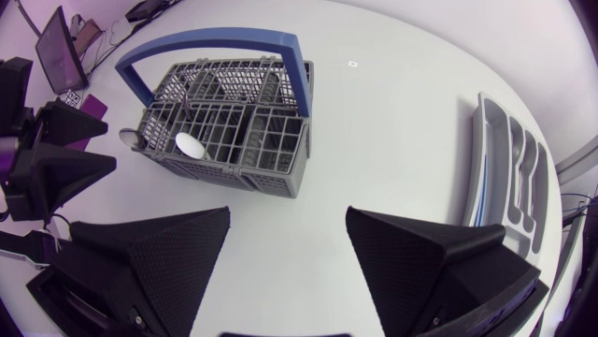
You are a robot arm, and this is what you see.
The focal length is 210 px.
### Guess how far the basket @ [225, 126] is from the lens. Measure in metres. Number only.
0.215

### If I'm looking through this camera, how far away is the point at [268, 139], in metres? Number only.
0.210

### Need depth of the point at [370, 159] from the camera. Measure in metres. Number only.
0.312

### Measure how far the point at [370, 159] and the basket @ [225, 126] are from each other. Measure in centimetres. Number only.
21.8

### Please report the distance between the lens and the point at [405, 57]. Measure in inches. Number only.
15.4

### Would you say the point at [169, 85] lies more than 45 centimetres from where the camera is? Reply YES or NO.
NO

